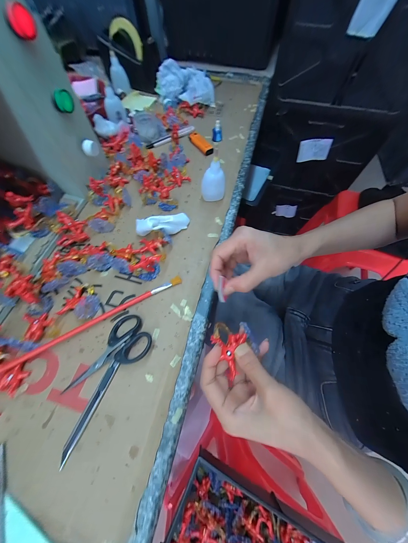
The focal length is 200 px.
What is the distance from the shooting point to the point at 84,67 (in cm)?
60.8

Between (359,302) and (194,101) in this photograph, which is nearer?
(359,302)

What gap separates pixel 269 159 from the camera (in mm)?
799

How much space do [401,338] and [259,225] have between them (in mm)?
1003

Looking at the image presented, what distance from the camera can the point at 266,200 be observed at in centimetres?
101.3

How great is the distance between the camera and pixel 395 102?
589mm

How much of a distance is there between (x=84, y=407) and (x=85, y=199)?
35.9 centimetres

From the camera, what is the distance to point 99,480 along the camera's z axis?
21.5cm

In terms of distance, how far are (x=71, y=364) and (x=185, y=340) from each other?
156mm

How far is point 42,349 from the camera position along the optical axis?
266mm

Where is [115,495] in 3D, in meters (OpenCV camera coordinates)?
(-0.095, 0.239, 0.209)

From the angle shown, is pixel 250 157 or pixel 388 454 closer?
pixel 388 454

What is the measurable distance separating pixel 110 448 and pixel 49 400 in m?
0.099

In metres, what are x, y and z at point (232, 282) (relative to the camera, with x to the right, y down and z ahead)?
(0.034, 0.013, 0.233)

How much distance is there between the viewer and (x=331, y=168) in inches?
31.96

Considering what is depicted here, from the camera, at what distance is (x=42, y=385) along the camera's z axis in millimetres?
257

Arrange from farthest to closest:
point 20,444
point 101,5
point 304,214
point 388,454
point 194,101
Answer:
1. point 304,214
2. point 101,5
3. point 194,101
4. point 388,454
5. point 20,444

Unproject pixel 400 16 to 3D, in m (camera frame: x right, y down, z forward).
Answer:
(0.444, -0.576, 0.443)

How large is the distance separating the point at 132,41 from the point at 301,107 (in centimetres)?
55.9

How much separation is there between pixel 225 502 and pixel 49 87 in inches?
29.55

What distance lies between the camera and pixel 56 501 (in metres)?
0.207

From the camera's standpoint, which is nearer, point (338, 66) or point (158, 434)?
point (158, 434)

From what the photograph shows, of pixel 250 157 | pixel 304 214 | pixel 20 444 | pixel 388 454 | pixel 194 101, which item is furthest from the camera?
pixel 304 214
